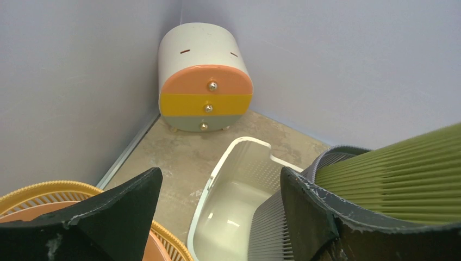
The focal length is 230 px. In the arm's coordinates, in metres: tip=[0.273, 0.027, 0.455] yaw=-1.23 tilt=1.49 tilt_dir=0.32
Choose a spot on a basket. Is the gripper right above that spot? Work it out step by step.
Basket: pixel (48, 192)
Where the gripper would land: (186, 248)
Gap right in the picture ~ -0.161 m
Gap up in the picture ~ 0.027 m
Picture right, in the arm's axes = (cos(yaw), sin(yaw)) = (cos(-1.23), sin(-1.23)) = (0.334, -0.942)
Picture up, in the arm's axes = (-sin(yaw), cos(yaw)) = (0.942, 0.334)
Move = gap right * picture right + gap up * picture up = -0.161 * (0.334, -0.942) + 0.027 * (0.942, 0.334) = (-0.028, 0.161) m
Target = tip + move = (0.273, 0.027) + (-0.028, 0.161) = (0.245, 0.188) m
Distance to move = sqrt((-0.028)**2 + 0.161**2) = 0.163 m
Lined up (within 0.02 m)? 0.163 >= 0.02, so no
